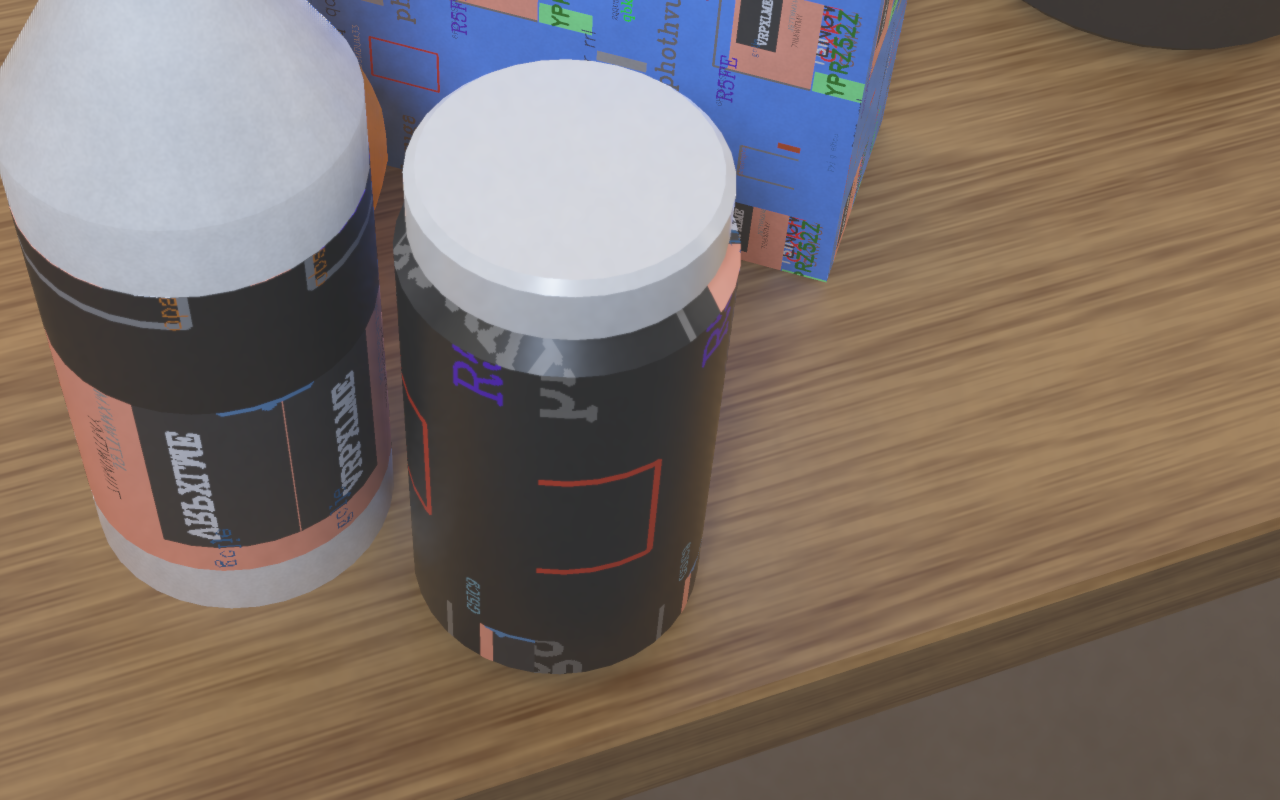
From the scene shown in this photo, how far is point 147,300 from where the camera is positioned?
1.125 feet

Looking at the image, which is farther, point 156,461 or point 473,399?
point 156,461

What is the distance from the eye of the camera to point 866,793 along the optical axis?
115.5cm

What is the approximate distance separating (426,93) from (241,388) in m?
0.143

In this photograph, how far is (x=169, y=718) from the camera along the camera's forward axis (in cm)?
40.5

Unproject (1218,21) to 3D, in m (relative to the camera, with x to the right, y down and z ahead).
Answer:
(0.164, -0.107, 0.544)

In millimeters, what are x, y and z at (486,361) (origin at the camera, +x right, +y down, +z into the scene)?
(-27, -7, 333)

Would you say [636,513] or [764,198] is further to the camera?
[764,198]

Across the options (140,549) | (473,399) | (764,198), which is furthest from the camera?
(764,198)

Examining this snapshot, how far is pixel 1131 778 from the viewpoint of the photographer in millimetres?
1171

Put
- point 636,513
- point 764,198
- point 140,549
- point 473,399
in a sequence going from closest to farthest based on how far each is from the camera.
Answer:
point 473,399
point 636,513
point 140,549
point 764,198

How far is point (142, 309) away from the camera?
34.5 cm

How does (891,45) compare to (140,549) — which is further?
(891,45)

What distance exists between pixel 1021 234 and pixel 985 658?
0.122m

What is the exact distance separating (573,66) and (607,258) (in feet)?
0.157

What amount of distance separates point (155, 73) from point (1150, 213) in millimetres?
292

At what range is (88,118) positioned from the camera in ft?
1.061

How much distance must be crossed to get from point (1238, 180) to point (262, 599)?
286mm

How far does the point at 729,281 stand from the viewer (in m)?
0.346

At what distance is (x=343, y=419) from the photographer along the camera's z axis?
39.2 centimetres

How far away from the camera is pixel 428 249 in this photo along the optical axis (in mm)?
328

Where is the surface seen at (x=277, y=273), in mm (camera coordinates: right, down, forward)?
(-65, -23, 347)

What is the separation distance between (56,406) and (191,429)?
0.097m
